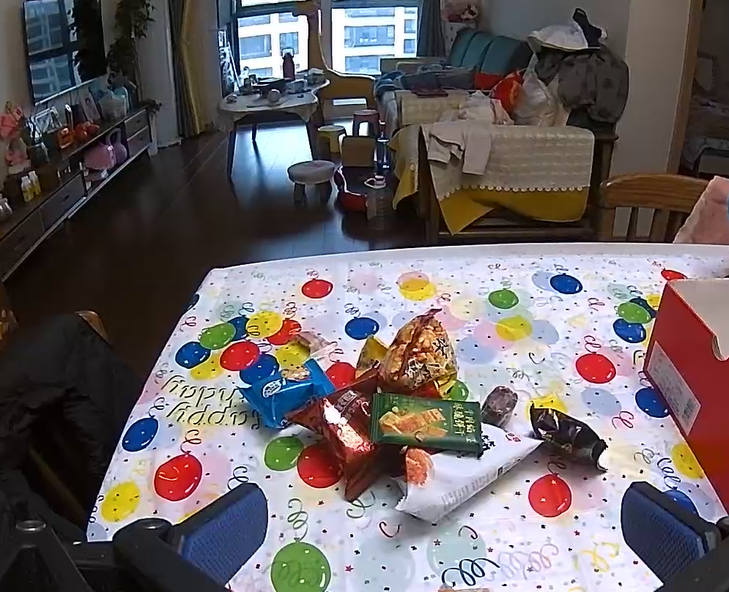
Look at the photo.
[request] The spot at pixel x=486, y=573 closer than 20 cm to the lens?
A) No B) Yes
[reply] A
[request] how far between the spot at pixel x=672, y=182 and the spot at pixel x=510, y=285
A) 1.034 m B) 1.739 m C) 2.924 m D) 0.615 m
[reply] D
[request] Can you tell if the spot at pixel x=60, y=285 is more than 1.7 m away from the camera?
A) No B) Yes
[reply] B
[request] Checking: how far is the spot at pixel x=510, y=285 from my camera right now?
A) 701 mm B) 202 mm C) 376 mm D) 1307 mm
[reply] A
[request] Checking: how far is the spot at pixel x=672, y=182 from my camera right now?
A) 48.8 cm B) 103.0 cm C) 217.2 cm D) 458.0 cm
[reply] B
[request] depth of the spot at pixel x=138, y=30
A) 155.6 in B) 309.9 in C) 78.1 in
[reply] A
